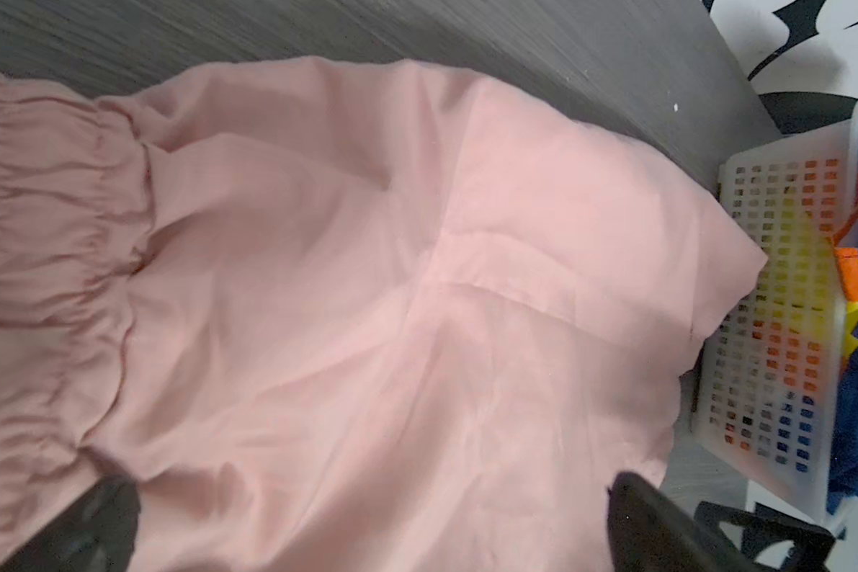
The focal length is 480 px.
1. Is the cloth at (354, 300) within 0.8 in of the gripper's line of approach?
Yes.
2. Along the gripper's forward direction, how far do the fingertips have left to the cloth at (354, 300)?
3.3 in.
